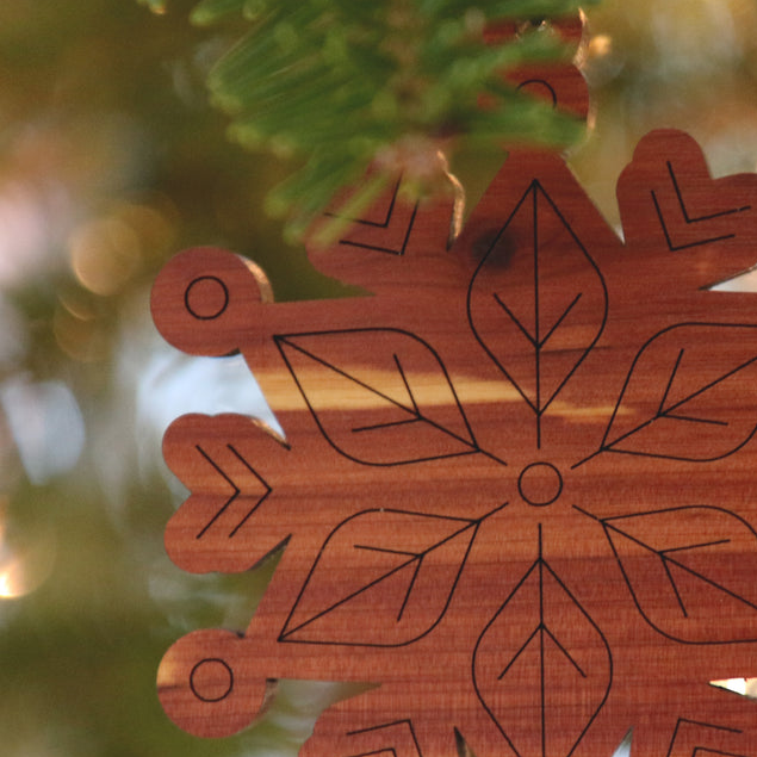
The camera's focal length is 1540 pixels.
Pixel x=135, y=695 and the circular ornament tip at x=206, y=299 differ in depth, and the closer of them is the circular ornament tip at x=206, y=299.
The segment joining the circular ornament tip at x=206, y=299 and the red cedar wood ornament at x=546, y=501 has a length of 0.041 m.
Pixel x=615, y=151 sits 0.214 m from the camera.
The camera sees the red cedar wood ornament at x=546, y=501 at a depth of 0.155 m.
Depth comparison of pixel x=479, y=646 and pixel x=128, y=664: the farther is pixel x=128, y=664.
